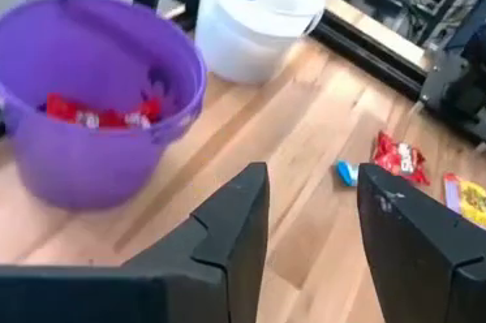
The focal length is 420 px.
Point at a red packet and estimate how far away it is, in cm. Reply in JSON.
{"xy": [399, 158], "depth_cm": 49.8}
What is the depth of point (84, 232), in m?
0.32
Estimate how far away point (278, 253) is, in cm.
37.0
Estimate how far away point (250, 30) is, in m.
0.44
